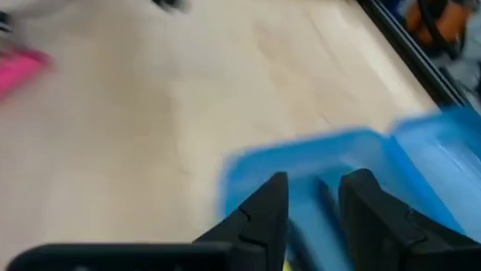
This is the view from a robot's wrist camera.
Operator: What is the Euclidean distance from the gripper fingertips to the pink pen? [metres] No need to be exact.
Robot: 0.22m
